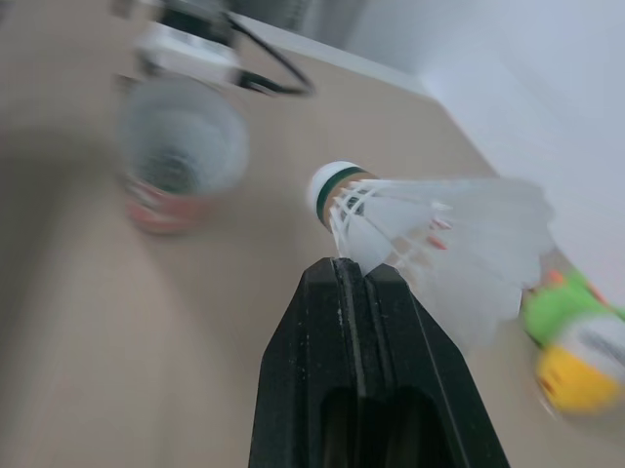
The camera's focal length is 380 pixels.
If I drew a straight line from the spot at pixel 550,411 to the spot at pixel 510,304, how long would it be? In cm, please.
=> about 29.6 cm
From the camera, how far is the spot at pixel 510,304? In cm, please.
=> about 11.6 cm
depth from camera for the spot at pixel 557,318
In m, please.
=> about 0.366 m
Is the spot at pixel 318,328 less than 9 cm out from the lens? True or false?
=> true
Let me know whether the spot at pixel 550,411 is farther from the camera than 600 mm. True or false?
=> false
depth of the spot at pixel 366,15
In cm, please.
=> about 92.9 cm
